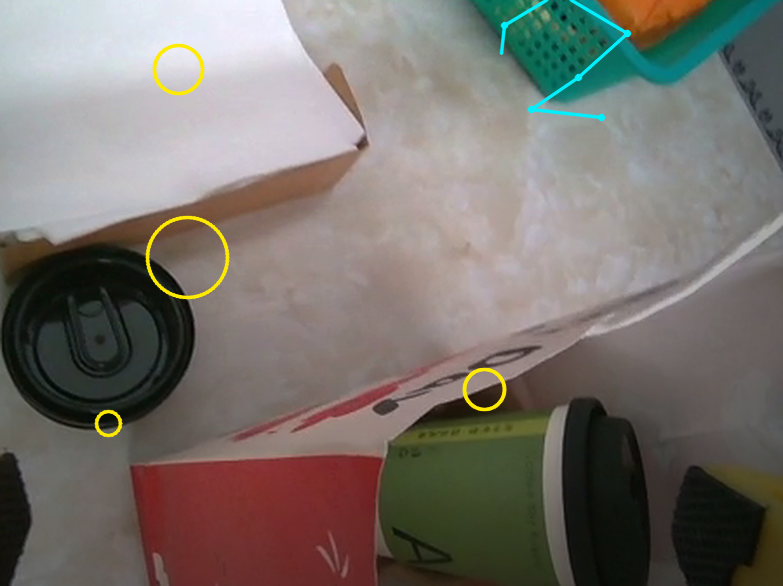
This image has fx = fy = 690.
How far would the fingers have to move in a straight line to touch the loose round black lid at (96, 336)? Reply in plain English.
approx 27.6 cm
